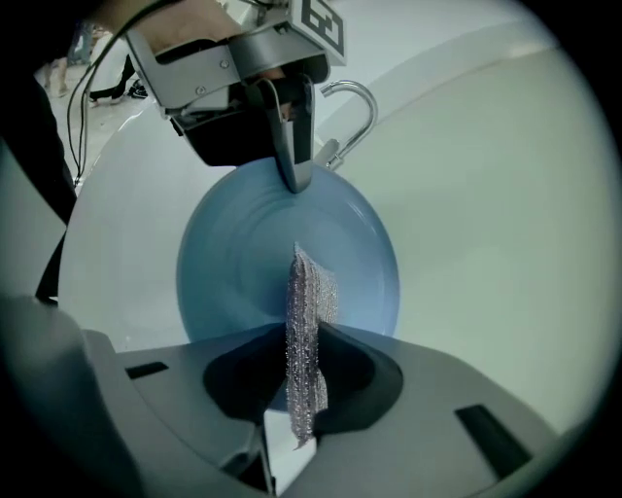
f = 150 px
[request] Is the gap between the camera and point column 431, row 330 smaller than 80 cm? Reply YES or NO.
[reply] YES
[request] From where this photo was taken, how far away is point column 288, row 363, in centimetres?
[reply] Depth: 8.5 cm.
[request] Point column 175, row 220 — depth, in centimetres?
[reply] It's roughly 24.1 cm from the lens.
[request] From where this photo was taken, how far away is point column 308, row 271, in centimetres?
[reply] Around 10.5 cm.
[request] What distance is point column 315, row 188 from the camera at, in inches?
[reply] I'd estimate 6.4 in.
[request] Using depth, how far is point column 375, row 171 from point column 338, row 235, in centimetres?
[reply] The distance is about 44.6 cm.
